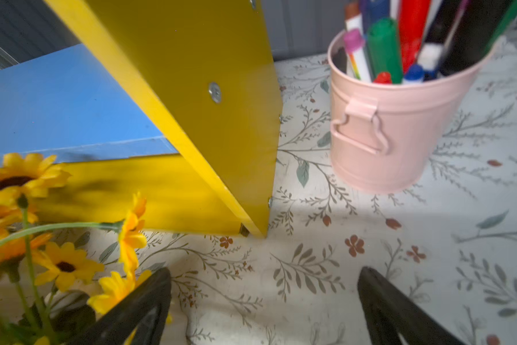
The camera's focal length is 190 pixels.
The estimated depth of the blue board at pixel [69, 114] from the camera is 15.5 centimeters.
For the TCP to aim directly at the blue board, the required in-plane correction is 16.2 centimeters to the left and 5.6 centimeters up.
